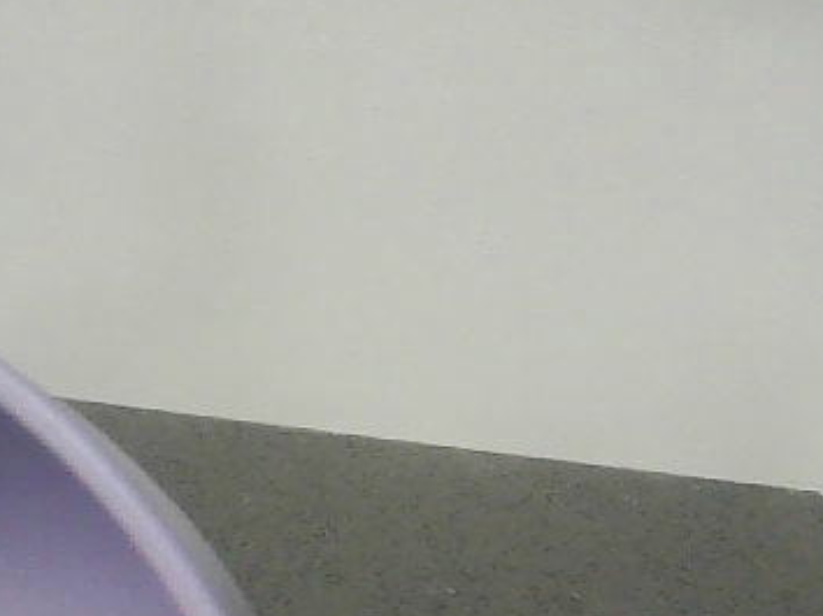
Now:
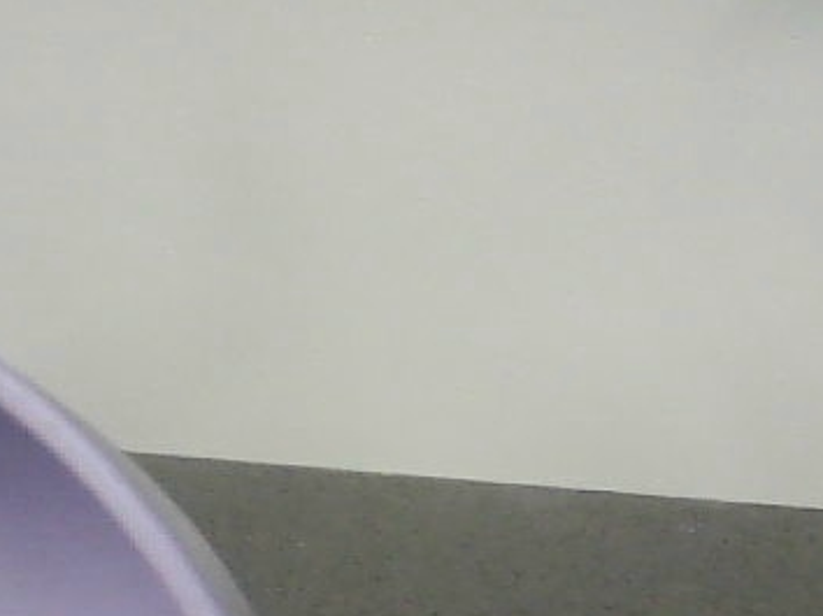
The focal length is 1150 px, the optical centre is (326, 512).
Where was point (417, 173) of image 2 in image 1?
[379, 129]
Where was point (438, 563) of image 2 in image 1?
[383, 524]
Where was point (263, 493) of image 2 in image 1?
[212, 448]
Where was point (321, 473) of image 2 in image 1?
[272, 430]
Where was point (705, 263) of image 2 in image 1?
[661, 235]
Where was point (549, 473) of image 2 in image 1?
[498, 439]
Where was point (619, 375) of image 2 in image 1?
[571, 344]
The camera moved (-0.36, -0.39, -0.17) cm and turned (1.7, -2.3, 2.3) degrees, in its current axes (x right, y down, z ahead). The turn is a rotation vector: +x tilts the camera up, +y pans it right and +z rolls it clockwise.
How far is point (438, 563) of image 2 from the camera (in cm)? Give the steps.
Match in image 1: (383, 524)
Lens distortion: small
Corrected for the turn = (383, 524) rotated by (-1.7, 2.3, -2.3) degrees = (431, 555)
Shift in y = 555 − 563 = -8 px, too small to triangulate
Depth by eye ≈ 60.9 cm
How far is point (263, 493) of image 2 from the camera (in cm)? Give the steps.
Match in image 1: (212, 448)
Lens distortion: small
Corrected for the turn = (212, 448) rotated by (-1.7, 2.3, -2.3) degrees = (257, 486)
Shift in y = 486 − 493 = -7 px, too small to triangulate
Depth by eye ≈ 68.7 cm
